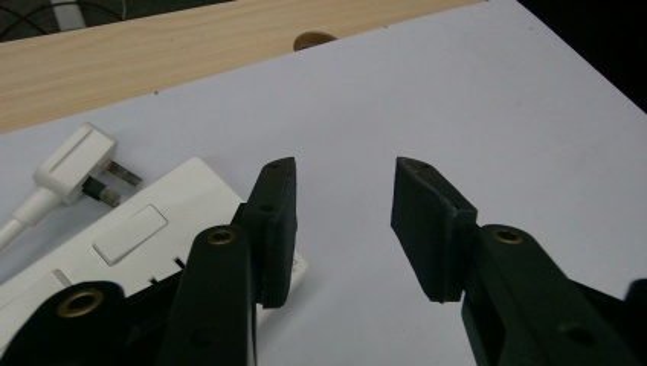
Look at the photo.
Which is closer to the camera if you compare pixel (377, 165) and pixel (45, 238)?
pixel (45, 238)
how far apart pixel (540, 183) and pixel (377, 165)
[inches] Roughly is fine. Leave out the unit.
5
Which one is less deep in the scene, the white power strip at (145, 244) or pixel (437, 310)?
white power strip at (145, 244)
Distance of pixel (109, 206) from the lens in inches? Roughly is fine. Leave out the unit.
7
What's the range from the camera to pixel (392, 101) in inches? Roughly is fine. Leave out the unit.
10
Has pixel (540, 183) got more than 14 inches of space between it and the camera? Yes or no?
No
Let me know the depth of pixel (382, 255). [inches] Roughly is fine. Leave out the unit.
8
